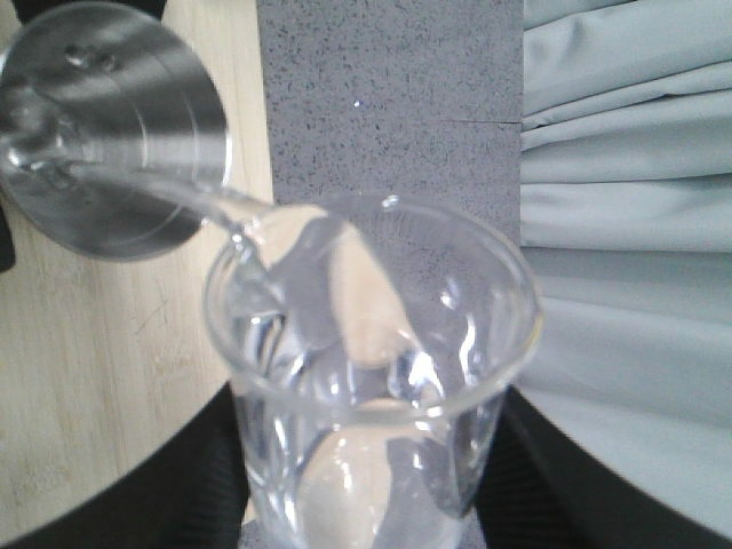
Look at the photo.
camera-to-point x=28, y=406 distance: 21.6cm
direct distance point x=448, y=404–point x=28, y=406: 18.9cm
point x=370, y=340 depth estimate: 11.4cm
point x=34, y=475 depth from viewpoint: 21.9cm
measured distance point x=172, y=315 to point x=224, y=427: 18.0cm
point x=224, y=427 range from camera: 9.1cm
point x=448, y=404 distance to camera: 9.8cm
